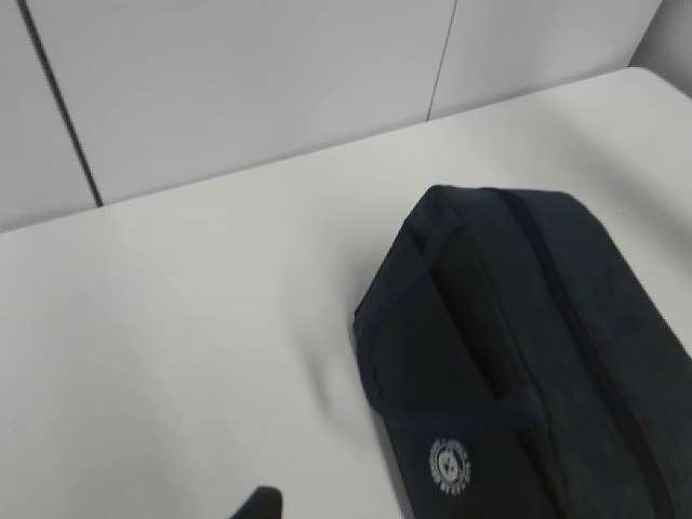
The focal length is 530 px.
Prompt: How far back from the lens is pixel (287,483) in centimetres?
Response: approximately 43.7 cm

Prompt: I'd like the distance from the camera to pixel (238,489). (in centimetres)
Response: approximately 43.2 cm

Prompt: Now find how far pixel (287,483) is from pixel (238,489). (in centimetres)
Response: approximately 3.9 cm

